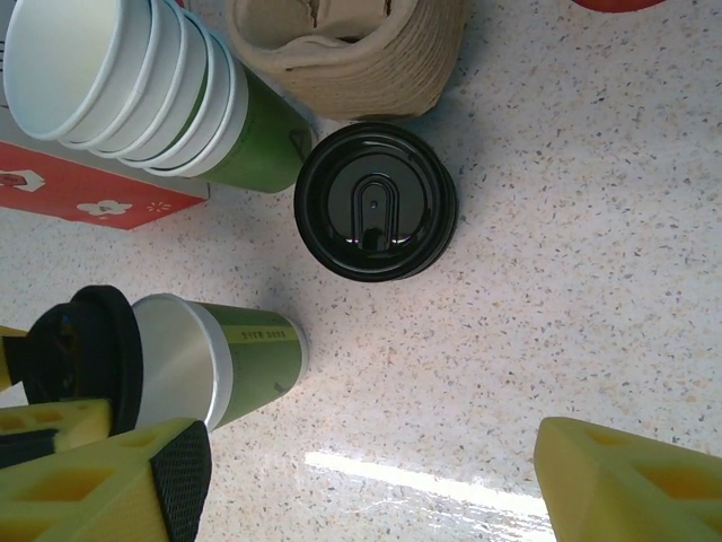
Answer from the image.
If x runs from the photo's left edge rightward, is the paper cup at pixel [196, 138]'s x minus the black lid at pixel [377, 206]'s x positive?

No.

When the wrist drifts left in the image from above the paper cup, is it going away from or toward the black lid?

Away from.

